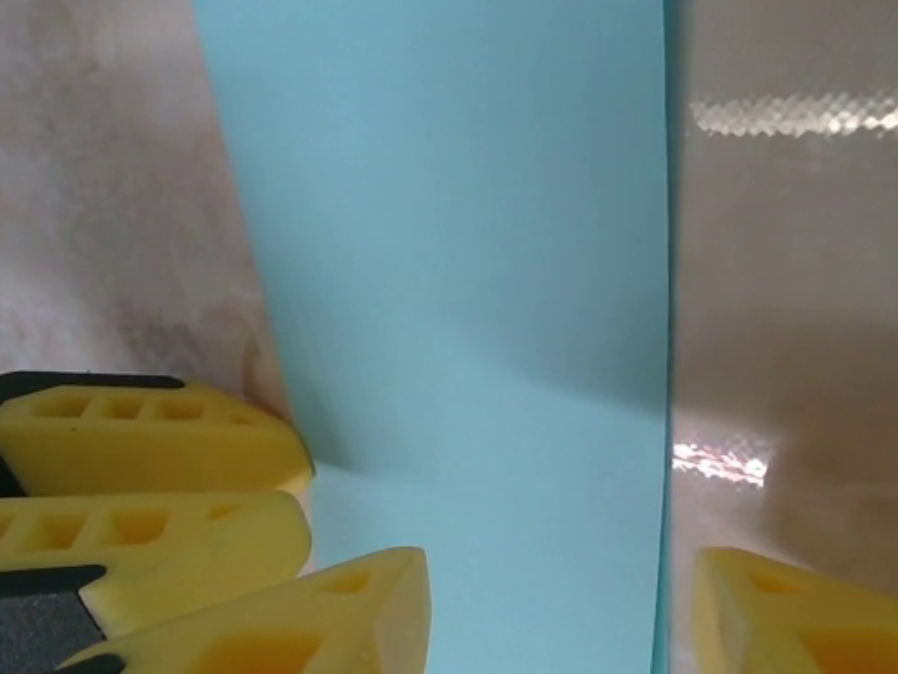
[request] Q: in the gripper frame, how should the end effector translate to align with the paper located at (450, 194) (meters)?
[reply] left by 0.018, then up by 0.039
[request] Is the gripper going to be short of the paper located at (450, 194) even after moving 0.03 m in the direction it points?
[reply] yes
